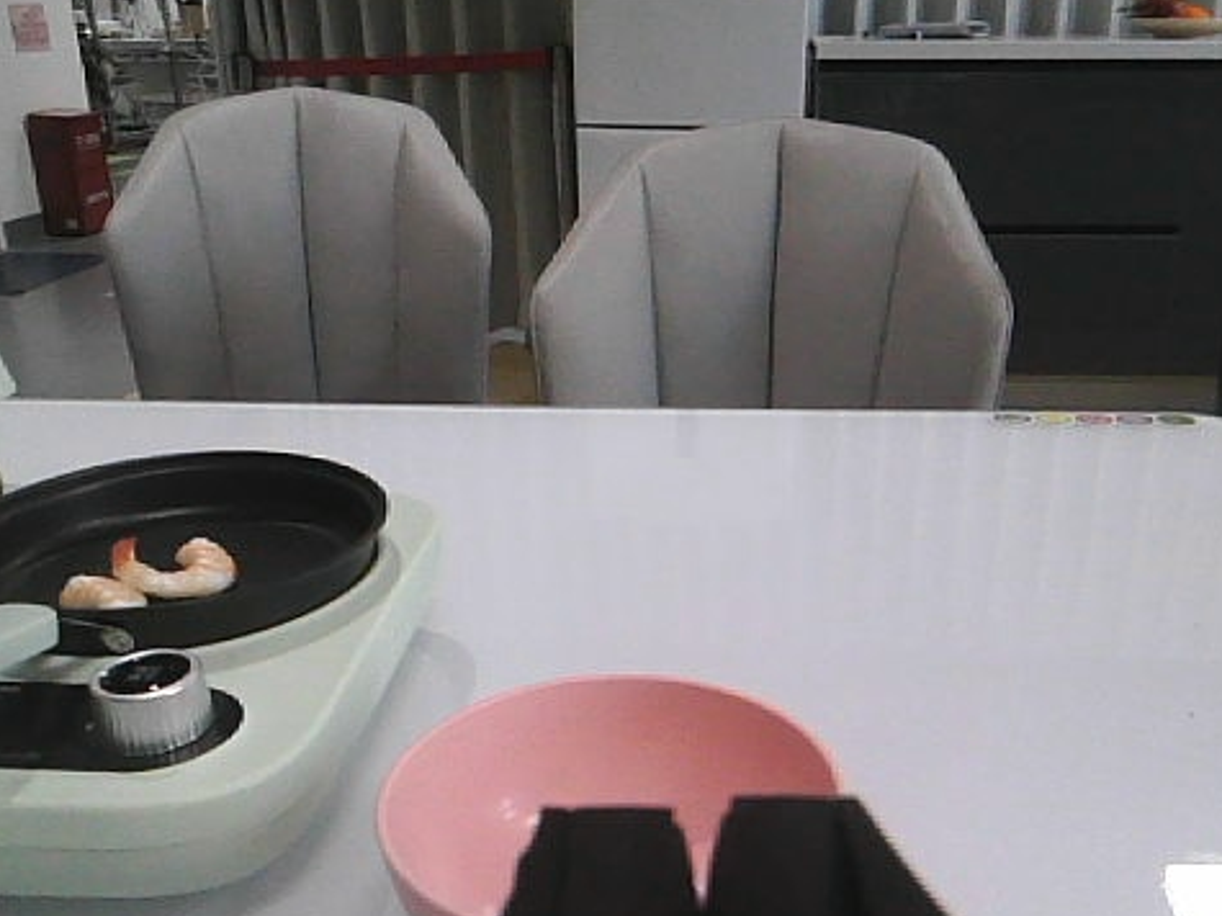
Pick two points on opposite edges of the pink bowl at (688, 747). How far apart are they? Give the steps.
Actual size ≈ 12.5 cm
Opposite edges: (392, 866), (789, 716)
Size in pixels = √((789 - 392)² + (866 - 716)²) = 424 px
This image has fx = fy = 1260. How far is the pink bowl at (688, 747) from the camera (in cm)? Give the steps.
Distance from the camera = focal length · actual size / size in pixels = 1260 · 12.5 / 424 = 37.1 cm
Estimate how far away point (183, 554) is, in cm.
49.8
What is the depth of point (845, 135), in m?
1.332
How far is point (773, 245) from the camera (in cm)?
134.2
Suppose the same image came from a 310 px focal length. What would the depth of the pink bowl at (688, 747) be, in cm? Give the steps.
Distance from the camera = focal length · actual size / size in pixels = 310 · 12.5 / 424 = 9.1 cm
